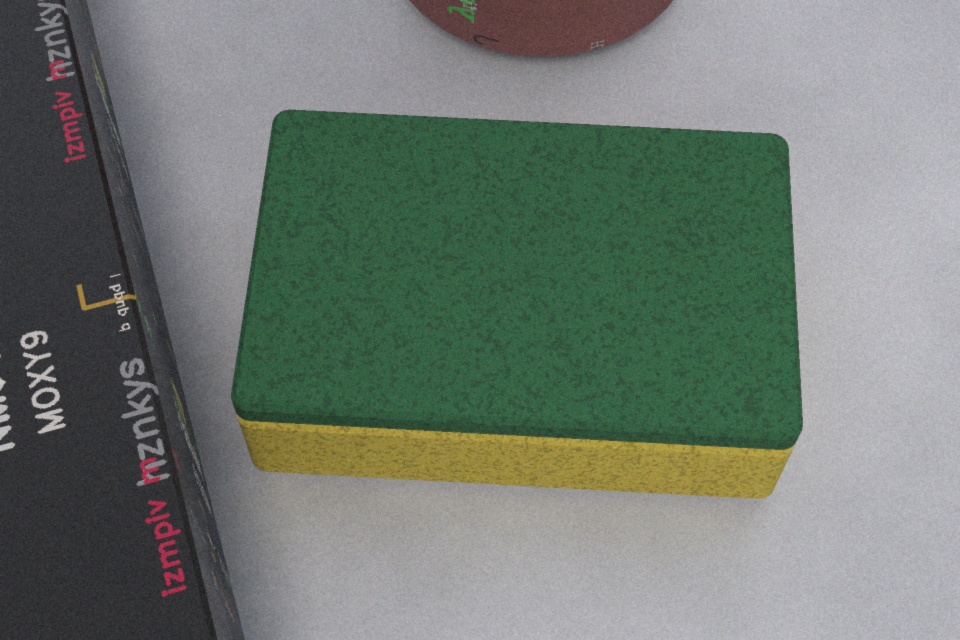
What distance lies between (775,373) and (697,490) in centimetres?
2.9

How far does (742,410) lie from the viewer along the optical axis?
9.56 inches

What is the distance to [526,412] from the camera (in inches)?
9.55

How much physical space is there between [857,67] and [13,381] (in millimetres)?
189

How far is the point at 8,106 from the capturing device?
234 millimetres

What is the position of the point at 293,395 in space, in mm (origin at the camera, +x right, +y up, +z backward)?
(-31, -12, -244)

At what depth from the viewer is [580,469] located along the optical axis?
0.257m

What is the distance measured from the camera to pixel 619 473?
10.14 inches

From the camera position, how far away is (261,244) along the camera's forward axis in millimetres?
258

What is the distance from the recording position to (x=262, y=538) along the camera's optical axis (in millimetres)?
262

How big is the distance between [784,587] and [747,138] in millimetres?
80

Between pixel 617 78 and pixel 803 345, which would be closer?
pixel 803 345

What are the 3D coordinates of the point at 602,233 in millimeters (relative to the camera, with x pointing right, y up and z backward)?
(21, 15, -259)

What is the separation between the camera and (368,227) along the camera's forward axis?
0.851ft

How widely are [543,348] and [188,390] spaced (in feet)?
0.234

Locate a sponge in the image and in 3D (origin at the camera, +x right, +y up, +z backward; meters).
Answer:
[522,305], at (0.007, 0.002, -0.252)

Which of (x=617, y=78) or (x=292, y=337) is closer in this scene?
(x=292, y=337)
